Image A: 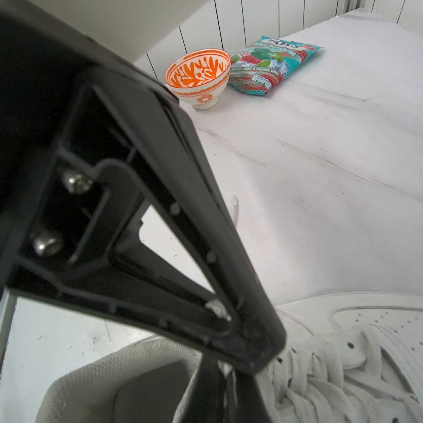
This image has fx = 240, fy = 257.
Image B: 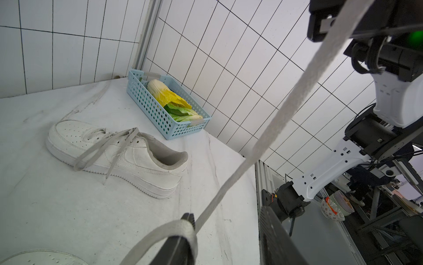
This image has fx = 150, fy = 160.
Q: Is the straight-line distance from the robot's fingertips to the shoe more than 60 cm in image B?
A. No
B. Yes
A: A
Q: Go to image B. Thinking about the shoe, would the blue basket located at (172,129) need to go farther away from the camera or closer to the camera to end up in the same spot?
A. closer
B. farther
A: A
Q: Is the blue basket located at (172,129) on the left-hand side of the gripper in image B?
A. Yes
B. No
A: A
